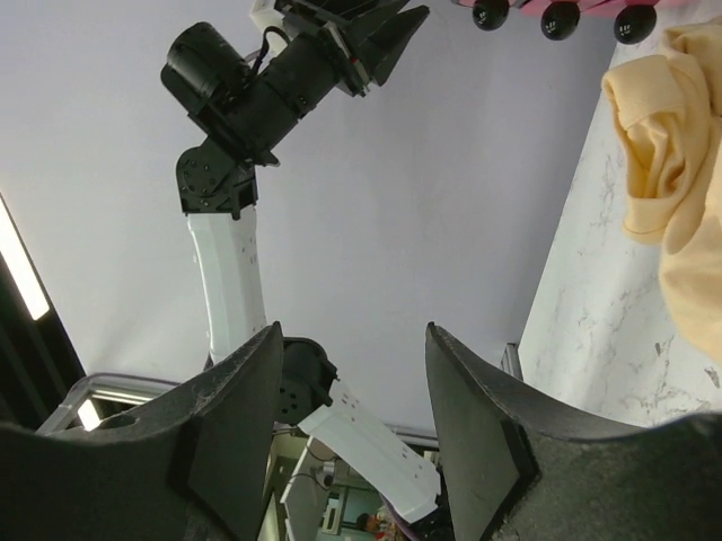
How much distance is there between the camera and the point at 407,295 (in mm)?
768

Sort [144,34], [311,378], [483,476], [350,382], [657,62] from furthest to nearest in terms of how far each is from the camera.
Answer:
[350,382] → [144,34] → [311,378] → [657,62] → [483,476]

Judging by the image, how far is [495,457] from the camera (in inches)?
2.87

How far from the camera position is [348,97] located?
0.600 metres

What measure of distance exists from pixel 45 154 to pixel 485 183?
0.705m

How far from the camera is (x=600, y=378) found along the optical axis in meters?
0.423

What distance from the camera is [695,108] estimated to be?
236mm

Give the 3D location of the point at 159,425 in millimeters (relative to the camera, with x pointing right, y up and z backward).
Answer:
(-31, -24, -68)

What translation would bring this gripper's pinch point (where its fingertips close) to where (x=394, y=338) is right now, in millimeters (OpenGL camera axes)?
(68, -105, -679)

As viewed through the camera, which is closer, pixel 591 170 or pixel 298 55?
pixel 298 55

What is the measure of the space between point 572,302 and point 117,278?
0.781 metres

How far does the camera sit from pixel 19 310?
1.920 metres

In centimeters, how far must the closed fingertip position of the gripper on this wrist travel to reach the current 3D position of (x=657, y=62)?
22.3

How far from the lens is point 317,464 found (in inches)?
42.64

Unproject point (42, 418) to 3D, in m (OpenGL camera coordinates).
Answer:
(-1.590, -0.740, -2.192)

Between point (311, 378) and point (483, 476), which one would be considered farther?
point (311, 378)

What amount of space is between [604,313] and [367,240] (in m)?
0.379

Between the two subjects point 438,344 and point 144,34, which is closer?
point 438,344

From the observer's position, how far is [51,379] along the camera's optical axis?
2.186m

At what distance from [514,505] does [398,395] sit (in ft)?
2.871

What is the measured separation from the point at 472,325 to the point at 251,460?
717 millimetres

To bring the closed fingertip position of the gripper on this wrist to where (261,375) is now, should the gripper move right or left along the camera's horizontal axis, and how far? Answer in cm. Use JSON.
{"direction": "left", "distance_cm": 2.3}

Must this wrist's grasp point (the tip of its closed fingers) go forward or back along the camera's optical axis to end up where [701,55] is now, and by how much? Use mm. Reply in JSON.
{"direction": "forward", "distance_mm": 96}

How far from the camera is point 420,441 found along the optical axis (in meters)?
0.928

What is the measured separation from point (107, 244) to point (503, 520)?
0.874m

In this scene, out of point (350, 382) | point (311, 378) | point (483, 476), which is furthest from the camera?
point (350, 382)

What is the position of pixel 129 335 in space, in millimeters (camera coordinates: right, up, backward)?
(-482, -134, -920)
